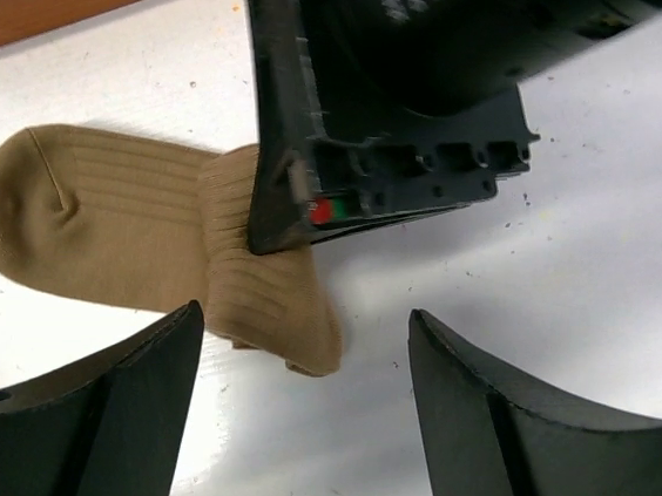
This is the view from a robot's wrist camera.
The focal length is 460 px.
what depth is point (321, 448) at approximately 8.2 in
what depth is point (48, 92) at approximately 8.6 in
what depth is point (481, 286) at approximately 8.7 in
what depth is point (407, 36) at approximately 3.7 in
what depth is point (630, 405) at approximately 8.6 in
